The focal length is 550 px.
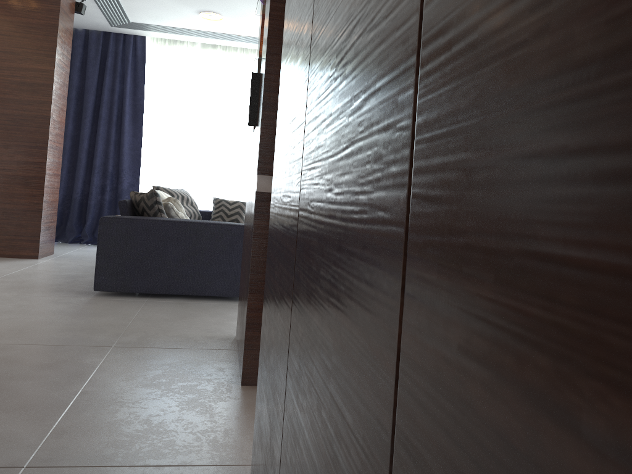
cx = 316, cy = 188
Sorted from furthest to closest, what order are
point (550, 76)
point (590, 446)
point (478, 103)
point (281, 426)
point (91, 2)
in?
point (91, 2)
point (281, 426)
point (478, 103)
point (550, 76)
point (590, 446)

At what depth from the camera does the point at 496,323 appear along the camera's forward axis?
229mm

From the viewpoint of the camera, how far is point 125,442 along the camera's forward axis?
1455mm

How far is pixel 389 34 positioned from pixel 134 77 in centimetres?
673

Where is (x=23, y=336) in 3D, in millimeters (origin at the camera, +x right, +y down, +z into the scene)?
(-1279, 649, 2385)

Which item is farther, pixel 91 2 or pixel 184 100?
pixel 184 100

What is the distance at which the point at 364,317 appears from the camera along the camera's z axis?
430 millimetres

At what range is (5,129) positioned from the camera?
484 centimetres

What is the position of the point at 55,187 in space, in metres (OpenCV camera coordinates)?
(-2.49, -0.01, 5.20)

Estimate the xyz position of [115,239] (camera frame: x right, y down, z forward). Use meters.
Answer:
(-1.25, 0.32, 3.41)

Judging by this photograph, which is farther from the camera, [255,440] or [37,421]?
[37,421]

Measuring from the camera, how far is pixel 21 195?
485 centimetres

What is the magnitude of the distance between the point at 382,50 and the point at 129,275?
10.8ft

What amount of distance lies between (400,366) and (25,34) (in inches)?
215

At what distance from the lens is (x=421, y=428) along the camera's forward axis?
300 mm

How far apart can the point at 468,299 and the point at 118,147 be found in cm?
684

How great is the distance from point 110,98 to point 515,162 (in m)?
6.92

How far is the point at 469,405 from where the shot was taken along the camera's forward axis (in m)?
0.25

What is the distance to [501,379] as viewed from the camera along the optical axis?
0.22 meters

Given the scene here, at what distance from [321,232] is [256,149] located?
5.02 feet

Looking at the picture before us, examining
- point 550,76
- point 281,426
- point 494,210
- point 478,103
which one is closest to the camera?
point 550,76

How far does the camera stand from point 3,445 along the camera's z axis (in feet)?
4.55

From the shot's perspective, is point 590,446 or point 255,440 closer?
point 590,446
